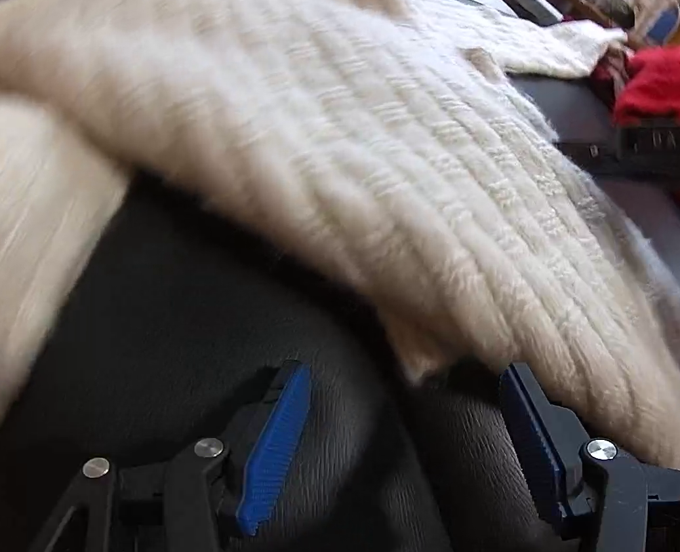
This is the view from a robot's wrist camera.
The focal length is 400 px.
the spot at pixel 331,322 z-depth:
15.3 centimetres
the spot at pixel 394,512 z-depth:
12.0 centimetres
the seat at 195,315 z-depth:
13.9 centimetres
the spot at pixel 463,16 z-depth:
36.5 centimetres
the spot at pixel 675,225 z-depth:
29.5 centimetres
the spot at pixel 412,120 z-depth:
17.8 centimetres
